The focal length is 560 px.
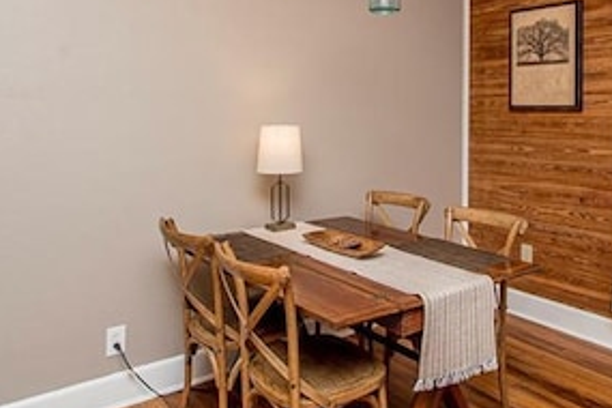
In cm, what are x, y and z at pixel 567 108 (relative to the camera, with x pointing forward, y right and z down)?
(312, 156, -57)

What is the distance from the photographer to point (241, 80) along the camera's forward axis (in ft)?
9.09

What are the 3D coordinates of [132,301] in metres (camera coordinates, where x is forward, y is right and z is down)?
(2.65, -0.75, 0.40)

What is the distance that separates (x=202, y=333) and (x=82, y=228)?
687mm

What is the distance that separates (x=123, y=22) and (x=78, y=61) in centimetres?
26

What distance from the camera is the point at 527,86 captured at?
10.9 ft

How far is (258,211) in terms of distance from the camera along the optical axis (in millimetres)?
2942

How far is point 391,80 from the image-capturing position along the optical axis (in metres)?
3.35

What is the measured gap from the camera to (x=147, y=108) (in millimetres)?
2552

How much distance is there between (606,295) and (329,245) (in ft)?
5.64

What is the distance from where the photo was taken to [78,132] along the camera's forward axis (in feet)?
7.92

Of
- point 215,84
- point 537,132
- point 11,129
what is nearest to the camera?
point 11,129

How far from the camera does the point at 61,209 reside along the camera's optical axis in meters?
2.43

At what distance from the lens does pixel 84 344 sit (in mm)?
2573

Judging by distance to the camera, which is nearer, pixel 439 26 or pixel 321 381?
pixel 321 381

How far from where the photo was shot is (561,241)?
3.26 meters

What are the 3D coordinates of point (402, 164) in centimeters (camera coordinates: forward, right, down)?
(349, 63, -27)

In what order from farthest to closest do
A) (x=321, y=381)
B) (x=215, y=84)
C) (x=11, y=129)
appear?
(x=215, y=84) → (x=11, y=129) → (x=321, y=381)

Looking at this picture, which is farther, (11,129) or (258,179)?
(258,179)

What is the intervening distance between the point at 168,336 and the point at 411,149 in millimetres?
1774

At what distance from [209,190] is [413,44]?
1.63m

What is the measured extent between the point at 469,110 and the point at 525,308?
4.40 ft

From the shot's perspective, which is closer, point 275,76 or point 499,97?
point 275,76
